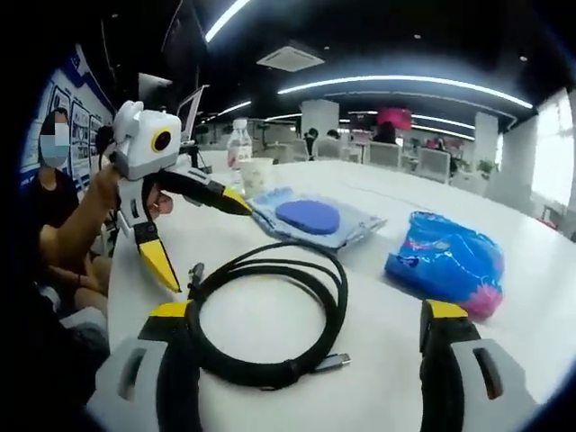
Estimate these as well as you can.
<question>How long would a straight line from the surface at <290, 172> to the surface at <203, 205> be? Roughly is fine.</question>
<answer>About 39 centimetres, straight-line.</answer>
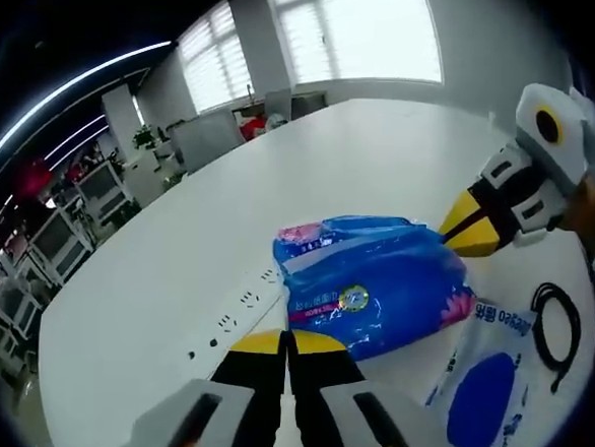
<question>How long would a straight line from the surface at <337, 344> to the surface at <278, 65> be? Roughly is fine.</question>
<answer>About 279 centimetres, straight-line.</answer>
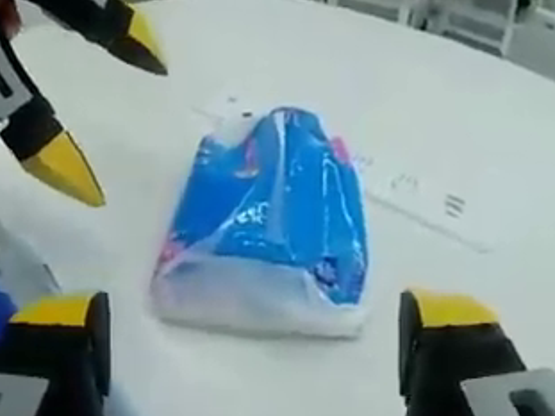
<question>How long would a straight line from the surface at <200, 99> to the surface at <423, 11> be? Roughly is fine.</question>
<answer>About 239 centimetres, straight-line.</answer>
